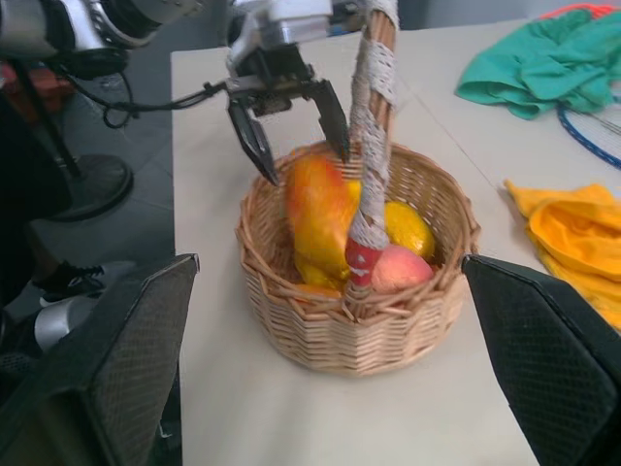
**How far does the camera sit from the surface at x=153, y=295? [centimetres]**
7.5 cm

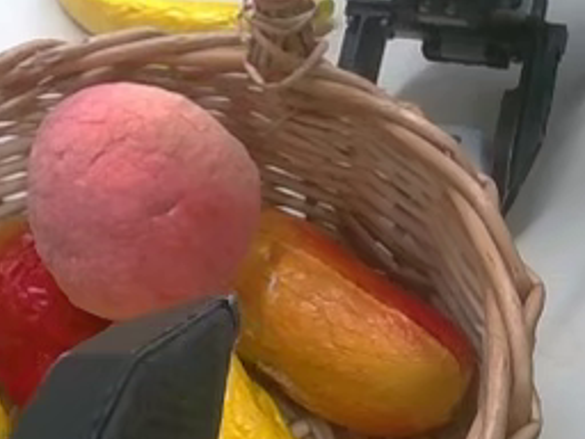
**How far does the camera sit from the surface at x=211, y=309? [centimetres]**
9.4 cm

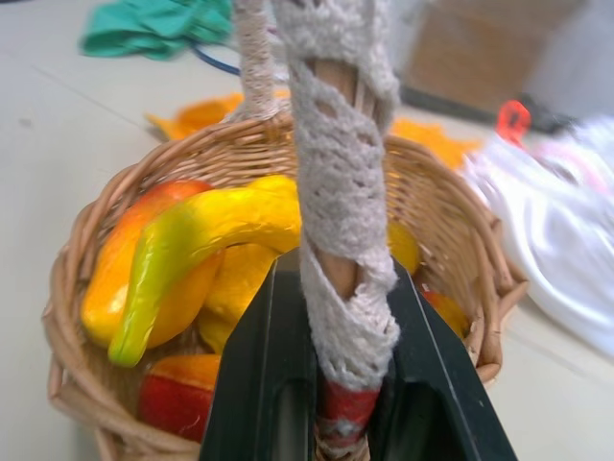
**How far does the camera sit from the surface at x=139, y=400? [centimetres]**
16.3 cm

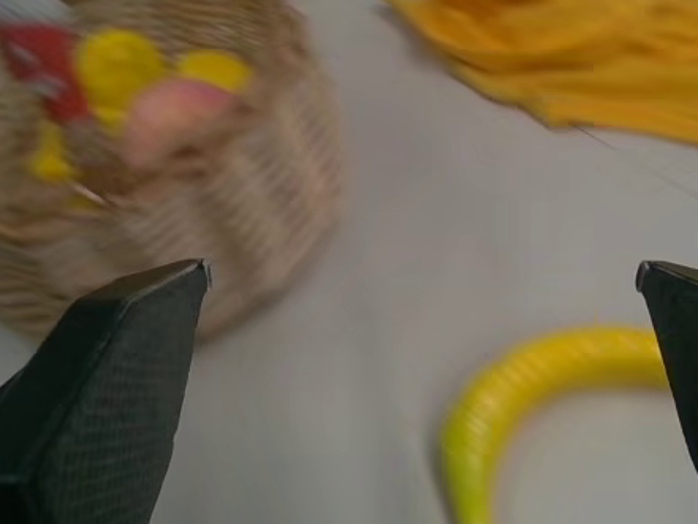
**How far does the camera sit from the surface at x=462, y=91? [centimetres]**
41.1 cm

